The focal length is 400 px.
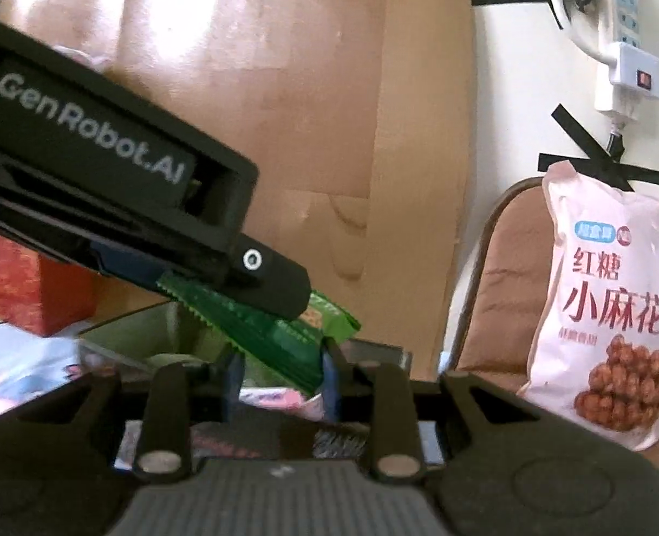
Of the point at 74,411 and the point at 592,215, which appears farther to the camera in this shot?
the point at 592,215

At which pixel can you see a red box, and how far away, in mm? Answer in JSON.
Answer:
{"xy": [18, 282], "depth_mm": 353}

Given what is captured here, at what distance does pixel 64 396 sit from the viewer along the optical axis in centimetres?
6.7

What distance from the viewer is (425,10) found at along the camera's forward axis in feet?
1.049

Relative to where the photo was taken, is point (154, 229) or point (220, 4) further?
point (220, 4)

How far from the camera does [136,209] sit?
2.59 inches

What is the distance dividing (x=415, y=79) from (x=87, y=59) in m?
0.360

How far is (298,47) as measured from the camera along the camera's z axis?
1.147 ft

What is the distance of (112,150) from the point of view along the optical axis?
0.197 ft

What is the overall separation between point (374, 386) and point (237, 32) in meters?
0.393

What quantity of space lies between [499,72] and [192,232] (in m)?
0.375

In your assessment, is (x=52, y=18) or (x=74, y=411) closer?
(x=74, y=411)

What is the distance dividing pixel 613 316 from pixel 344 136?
0.927 ft

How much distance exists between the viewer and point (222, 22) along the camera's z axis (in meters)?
0.361

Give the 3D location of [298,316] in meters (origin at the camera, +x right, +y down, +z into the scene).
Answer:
(-0.011, 0.017, 0.144)

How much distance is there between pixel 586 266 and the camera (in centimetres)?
27.1

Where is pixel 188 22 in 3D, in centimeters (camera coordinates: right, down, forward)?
(-14.9, -27.3, 36.9)

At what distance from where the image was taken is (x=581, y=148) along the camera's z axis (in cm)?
33.2
